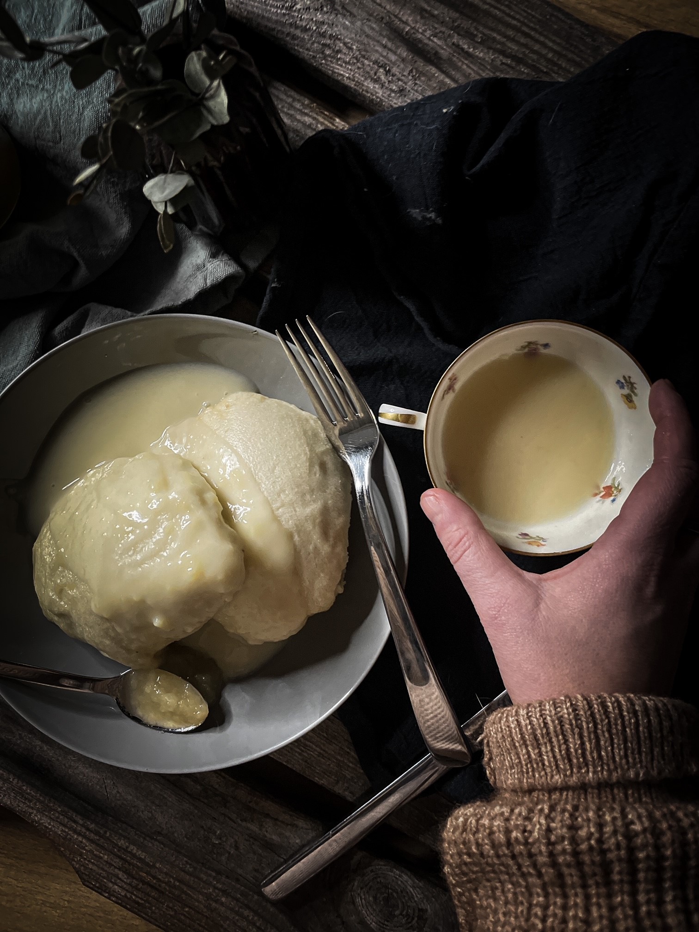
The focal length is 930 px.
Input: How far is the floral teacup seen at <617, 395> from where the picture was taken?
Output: 0.401 metres.
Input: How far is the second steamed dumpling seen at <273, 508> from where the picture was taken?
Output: 0.371 metres.
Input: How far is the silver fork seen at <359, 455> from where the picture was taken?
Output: 0.384 metres.
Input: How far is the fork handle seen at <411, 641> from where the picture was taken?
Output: 0.363 metres.
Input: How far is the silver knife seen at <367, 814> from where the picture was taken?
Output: 0.397 metres.
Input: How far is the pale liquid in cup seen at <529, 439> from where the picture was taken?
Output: 0.407 metres.
